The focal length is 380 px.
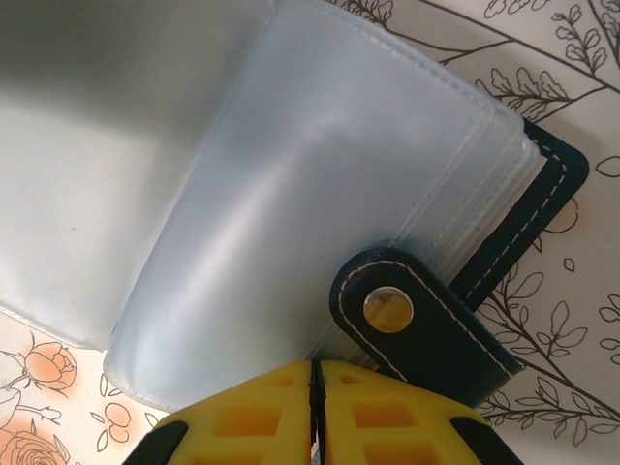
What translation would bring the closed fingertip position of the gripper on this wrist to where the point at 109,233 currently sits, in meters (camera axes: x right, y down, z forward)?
(-0.055, -0.035, 0.006)

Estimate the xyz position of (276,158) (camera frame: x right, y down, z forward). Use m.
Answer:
(-0.007, -0.015, 0.077)

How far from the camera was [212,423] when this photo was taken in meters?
0.06

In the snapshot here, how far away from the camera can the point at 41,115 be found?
0.303 feet

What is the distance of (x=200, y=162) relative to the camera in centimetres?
8.6

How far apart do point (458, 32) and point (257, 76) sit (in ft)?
0.14

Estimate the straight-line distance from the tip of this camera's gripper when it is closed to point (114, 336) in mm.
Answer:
57

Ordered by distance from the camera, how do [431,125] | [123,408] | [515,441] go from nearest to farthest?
[431,125] < [515,441] < [123,408]

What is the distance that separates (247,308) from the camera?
8.4 cm

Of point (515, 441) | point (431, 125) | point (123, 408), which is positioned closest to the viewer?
point (431, 125)

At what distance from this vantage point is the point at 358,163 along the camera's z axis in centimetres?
7.3

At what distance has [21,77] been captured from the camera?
9.1cm

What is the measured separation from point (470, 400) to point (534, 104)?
0.06 m

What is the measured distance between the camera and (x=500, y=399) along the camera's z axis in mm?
89

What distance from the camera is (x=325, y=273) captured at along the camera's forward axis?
0.260 feet

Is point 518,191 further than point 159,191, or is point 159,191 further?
point 159,191

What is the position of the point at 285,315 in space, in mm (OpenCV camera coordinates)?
(-6, 18, 83)

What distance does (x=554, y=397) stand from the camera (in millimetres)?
86

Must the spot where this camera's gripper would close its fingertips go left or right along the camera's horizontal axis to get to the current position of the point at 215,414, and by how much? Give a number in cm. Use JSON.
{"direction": "left", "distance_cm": 1.8}

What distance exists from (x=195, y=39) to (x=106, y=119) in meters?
0.03

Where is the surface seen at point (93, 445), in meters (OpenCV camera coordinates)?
(-0.069, 0.067, 0.118)

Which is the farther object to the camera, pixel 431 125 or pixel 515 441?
pixel 515 441

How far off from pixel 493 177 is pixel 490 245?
0.01 meters

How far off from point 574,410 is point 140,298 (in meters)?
0.11

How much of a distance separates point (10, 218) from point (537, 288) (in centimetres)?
13.6

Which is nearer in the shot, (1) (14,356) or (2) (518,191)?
(2) (518,191)

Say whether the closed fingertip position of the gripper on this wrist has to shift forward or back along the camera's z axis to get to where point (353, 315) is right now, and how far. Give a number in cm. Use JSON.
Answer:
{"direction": "back", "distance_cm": 1.9}
